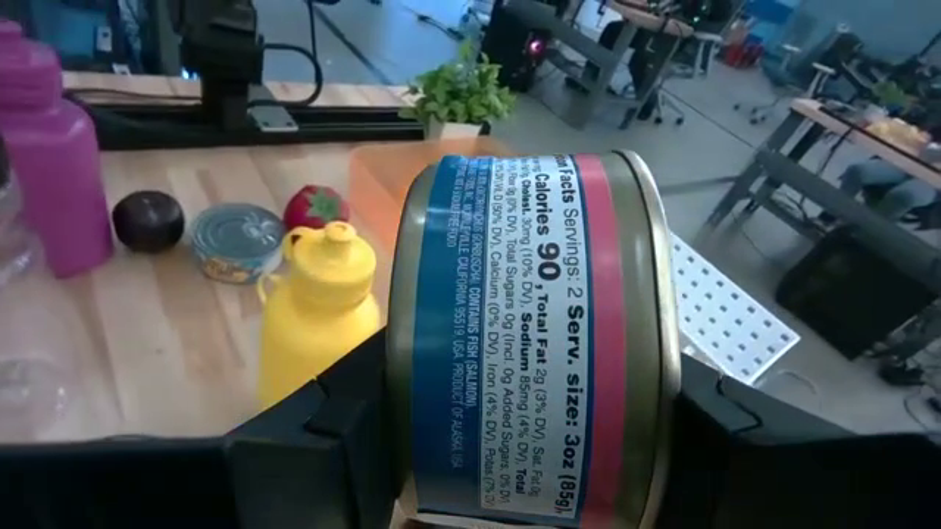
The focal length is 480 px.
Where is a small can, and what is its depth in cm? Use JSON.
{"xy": [534, 350], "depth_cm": 7.1}
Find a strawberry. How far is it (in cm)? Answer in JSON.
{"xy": [318, 206], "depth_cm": 49.0}
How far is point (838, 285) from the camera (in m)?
2.35
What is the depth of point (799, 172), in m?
2.64
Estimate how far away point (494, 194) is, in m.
0.08
